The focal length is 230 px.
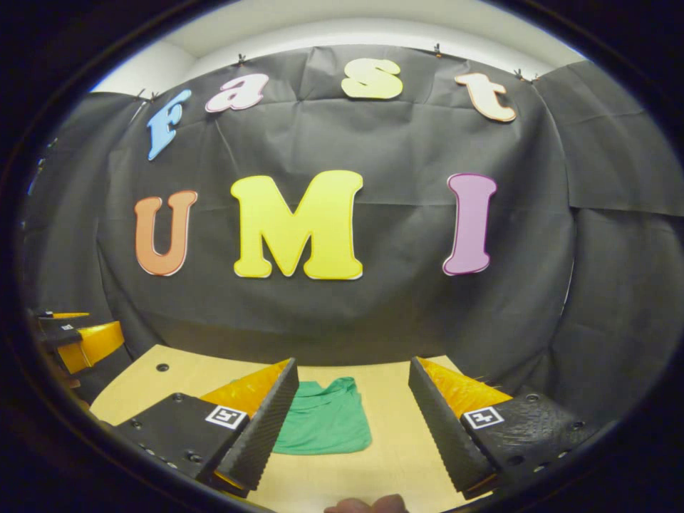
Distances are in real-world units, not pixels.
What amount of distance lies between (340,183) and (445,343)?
0.67m

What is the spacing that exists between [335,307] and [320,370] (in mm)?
271

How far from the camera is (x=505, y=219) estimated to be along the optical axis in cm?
52.9

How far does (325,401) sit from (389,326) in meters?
0.31

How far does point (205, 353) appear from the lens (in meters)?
0.65

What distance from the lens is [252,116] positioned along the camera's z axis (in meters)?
0.56

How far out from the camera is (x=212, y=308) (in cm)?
60.3

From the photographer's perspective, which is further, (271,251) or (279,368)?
(271,251)

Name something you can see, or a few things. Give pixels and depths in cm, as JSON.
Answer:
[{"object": "shirt", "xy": [324, 427], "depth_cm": 38.3}]

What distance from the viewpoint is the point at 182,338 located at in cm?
62.7

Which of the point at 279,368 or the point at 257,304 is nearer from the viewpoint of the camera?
the point at 279,368

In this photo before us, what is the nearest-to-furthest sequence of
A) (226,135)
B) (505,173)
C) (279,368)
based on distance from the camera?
(279,368) → (505,173) → (226,135)

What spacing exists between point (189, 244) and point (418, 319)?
0.74 m

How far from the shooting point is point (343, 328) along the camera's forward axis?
61.7 cm

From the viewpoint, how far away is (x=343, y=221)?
22.64 inches

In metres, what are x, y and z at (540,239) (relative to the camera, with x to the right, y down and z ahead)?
(0.614, -0.068, 0.508)

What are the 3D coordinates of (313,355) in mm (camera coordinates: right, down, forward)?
(-93, 354, 655)

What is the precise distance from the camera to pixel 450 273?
0.58m
